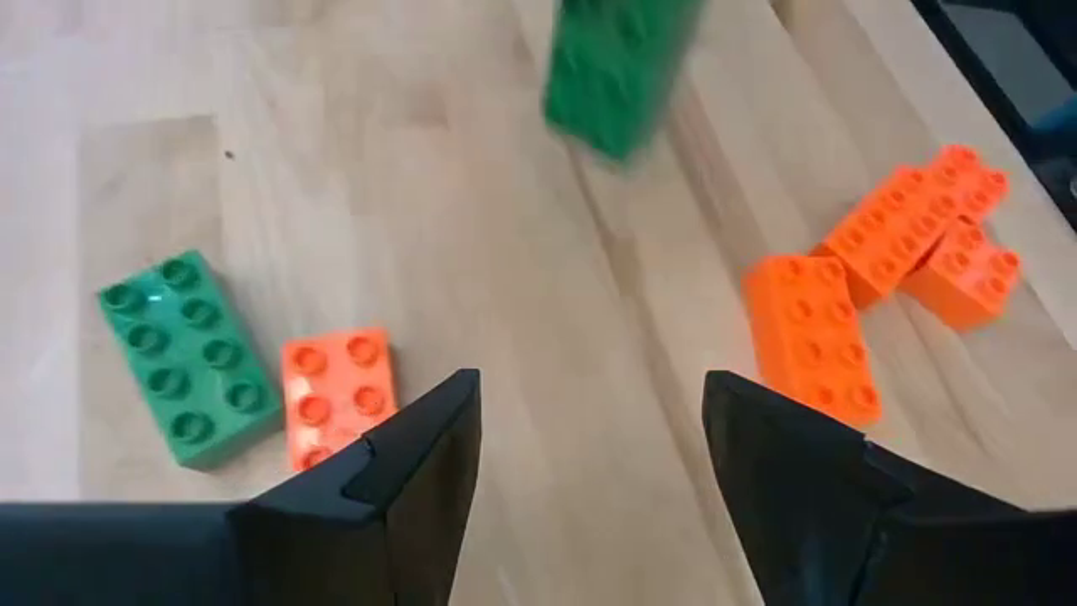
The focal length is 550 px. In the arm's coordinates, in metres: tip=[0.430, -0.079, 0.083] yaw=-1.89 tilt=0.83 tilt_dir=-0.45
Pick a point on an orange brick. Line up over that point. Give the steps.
Orange brick: pixel (334, 364)
Going straight down, the gripper lands at: (539, 477)
Offset right in the picture: about -0.067 m
Offset up in the picture: about 0.028 m
Picture right, in the arm's axes = (cos(yaw), sin(yaw)) = (cos(-1.89), sin(-1.89)) = (-0.314, -0.949)
Picture up, in the arm's axes = (-sin(yaw), cos(yaw)) = (0.949, -0.314)
Move = offset right * picture right + offset up * picture up = -0.067 * (-0.314, -0.949) + 0.028 * (0.949, -0.314) = (0.048, 0.055) m
Goal = tip + move = (0.430, -0.079) + (0.048, 0.055) = (0.478, -0.024) m
Length of the move = sqrt(0.048^2 + 0.055^2) = 0.073 m
Lined up to begin with (within 0.02 m)? 0.073 >= 0.02, so no
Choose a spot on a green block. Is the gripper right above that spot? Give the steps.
Green block: pixel (211, 394)
Going straight down, the gripper lands at: (539, 477)
Offset right in the picture: about -0.101 m
Offset up in the picture: about 0.017 m
Picture right, in the arm's axes = (cos(yaw), sin(yaw)) = (cos(-1.89), sin(-1.89)) = (-0.314, -0.949)
Picture up, in the arm's axes = (-sin(yaw), cos(yaw)) = (0.949, -0.314)
Move = offset right * picture right + offset up * picture up = -0.101 * (-0.314, -0.949) + 0.017 * (0.949, -0.314) = (0.048, 0.091) m
Goal = tip + move = (0.430, -0.079) + (0.048, 0.091) = (0.478, 0.012) m
Length of the move = sqrt(0.048^2 + 0.091^2) = 0.103 m
Lined up (within 0.02 m)? 0.103 >= 0.02, so no
